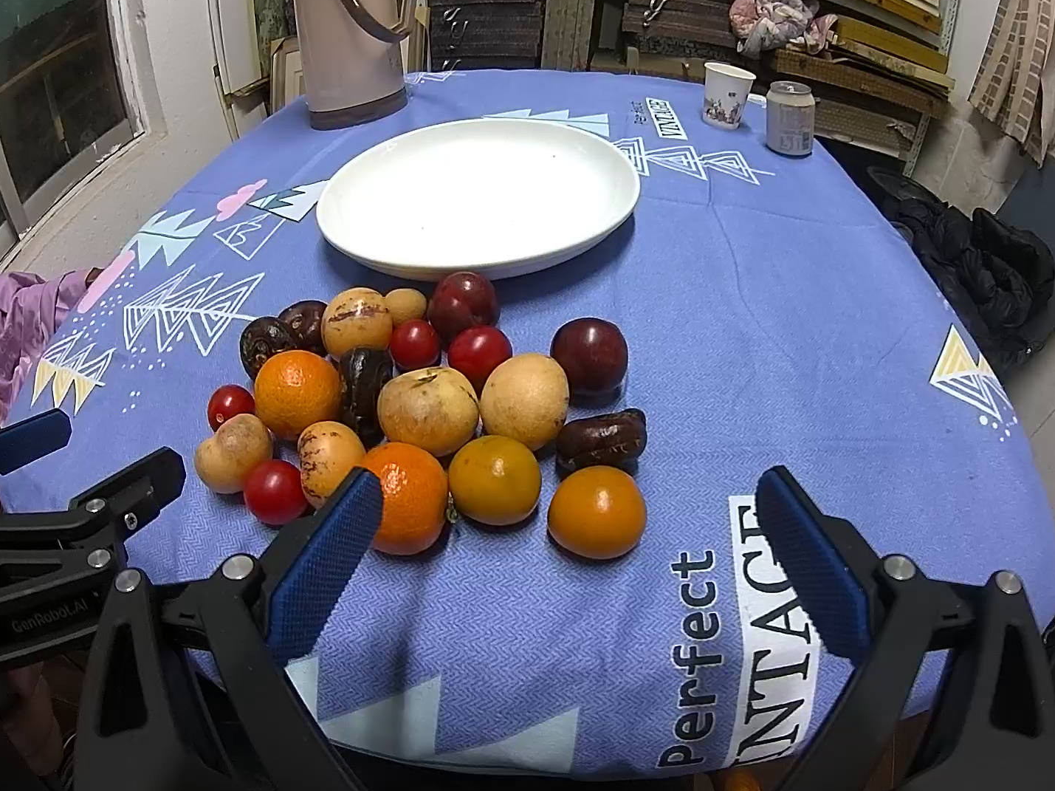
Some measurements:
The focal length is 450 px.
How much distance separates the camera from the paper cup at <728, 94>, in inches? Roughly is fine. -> about 20 inches
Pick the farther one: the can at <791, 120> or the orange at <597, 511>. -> the can
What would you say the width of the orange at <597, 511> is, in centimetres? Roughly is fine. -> about 4 centimetres
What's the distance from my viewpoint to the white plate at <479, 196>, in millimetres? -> about 369 millimetres
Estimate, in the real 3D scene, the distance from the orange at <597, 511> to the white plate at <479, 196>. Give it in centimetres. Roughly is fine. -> about 29 centimetres
